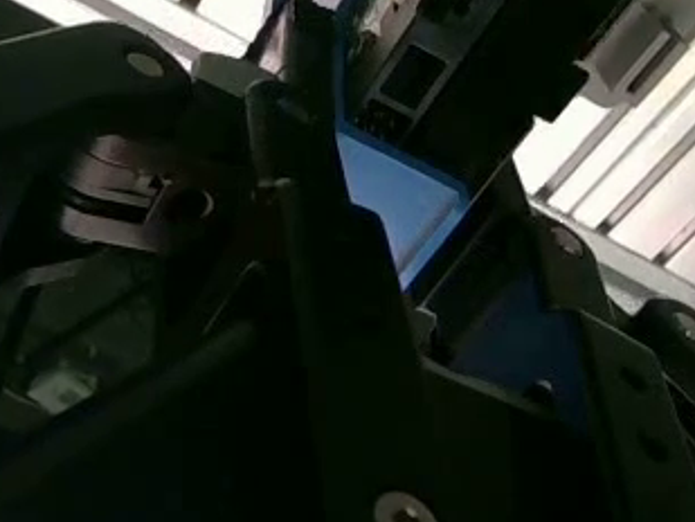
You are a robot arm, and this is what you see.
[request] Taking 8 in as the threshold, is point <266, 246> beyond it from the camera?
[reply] no
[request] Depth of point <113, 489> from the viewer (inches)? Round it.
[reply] 3
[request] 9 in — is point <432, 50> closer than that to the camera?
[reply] yes
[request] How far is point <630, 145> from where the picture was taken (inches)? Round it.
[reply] 17
